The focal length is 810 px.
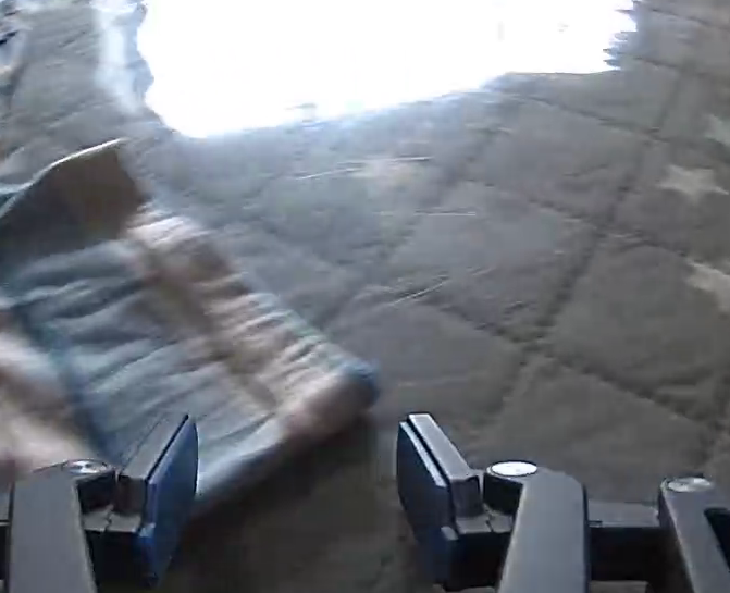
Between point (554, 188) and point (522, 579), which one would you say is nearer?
point (522, 579)

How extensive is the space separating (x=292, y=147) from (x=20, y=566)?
0.222 meters

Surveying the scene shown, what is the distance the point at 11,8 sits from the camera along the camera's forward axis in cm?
40.3

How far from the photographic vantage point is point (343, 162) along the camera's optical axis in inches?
10.65

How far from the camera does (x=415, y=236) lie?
241 mm

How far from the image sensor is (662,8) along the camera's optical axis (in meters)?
0.353

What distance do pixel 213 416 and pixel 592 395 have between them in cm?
9.2

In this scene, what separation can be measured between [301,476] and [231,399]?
0.026 m

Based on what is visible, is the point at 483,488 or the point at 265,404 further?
the point at 265,404

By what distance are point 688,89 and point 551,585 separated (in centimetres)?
27.0

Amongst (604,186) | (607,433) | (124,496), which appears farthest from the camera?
(604,186)

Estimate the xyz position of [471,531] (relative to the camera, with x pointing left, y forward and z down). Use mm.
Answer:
(-14, 100, 30)

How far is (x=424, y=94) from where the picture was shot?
0.301 m

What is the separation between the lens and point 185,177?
27.0cm

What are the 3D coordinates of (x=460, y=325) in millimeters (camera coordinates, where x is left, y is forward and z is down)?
(-25, 214, 8)

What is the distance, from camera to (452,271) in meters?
0.230

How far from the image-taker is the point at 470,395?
19.7 cm

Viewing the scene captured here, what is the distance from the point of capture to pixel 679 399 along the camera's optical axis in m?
0.190

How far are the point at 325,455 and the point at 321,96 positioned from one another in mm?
165

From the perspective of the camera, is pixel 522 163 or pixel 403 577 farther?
pixel 522 163

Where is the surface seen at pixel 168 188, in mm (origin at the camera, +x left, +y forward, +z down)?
(67, 266, -36)

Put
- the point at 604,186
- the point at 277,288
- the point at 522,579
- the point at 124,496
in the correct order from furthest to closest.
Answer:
1. the point at 604,186
2. the point at 277,288
3. the point at 124,496
4. the point at 522,579
